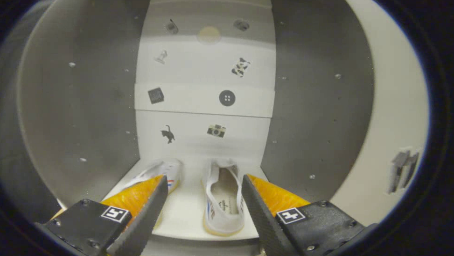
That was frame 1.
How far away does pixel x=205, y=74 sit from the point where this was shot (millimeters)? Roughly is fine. 328 mm
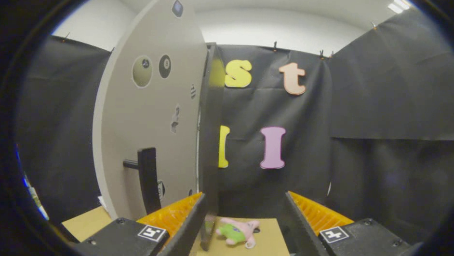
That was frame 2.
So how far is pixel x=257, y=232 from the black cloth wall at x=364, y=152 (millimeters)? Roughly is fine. 839 mm
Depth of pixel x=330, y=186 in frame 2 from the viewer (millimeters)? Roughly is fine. 819 mm
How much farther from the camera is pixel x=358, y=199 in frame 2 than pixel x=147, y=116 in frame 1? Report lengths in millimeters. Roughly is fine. 244 mm
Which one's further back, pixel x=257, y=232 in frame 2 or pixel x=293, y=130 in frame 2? Pixel x=293, y=130 in frame 2
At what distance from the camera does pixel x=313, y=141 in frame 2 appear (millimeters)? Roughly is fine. 872 mm
